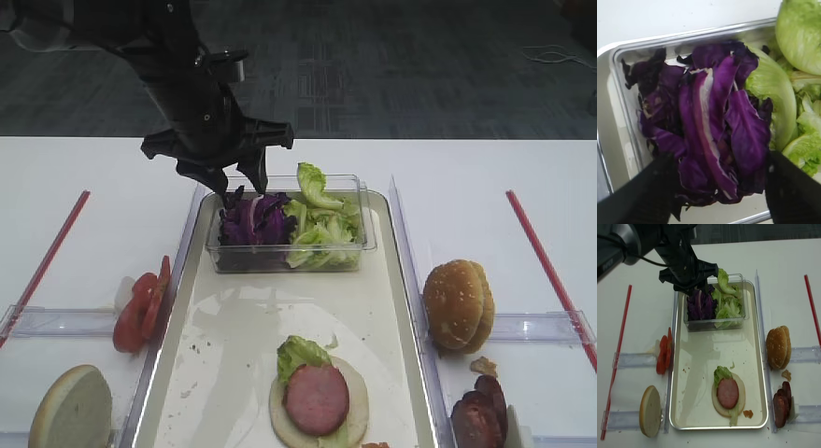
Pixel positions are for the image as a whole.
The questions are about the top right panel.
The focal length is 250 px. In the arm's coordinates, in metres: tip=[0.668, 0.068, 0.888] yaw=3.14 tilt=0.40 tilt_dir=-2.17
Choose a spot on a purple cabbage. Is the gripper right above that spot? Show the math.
Purple cabbage: at (714, 129)
Spot straight below the gripper: (702, 148)
Gap right in the picture: about 0.010 m
Gap up in the picture: about 0.012 m
Picture right, in the arm's axes = (cos(yaw), sin(yaw)) = (cos(3.14), sin(3.14)) = (-1.000, 0.002)
Picture up, in the arm's axes = (-sin(yaw), cos(yaw)) = (-0.002, -1.000)
Move = gap right * picture right + gap up * picture up = 0.010 * (-1.000, 0.002) + 0.012 * (-0.002, -1.000) = (-0.010, -0.012) m
Goal = tip + move = (0.668, 0.068) + (-0.010, -0.012) = (0.658, 0.056) m
Length of the move = sqrt((-0.010)^2 + (-0.012)^2) = 0.016 m
Lined up (within 0.02 m)? 0.016 < 0.02, so yes
